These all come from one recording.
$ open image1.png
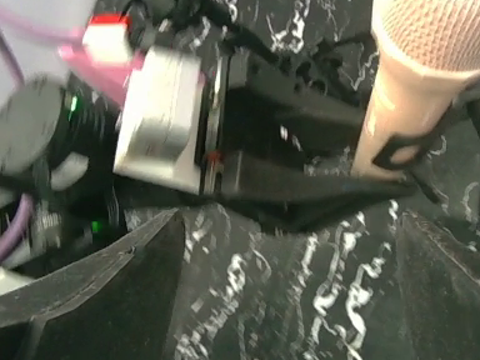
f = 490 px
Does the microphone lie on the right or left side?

right

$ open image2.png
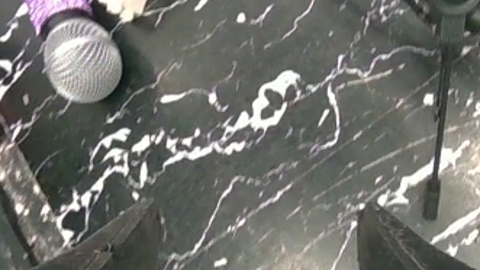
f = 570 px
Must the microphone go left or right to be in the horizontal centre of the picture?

right

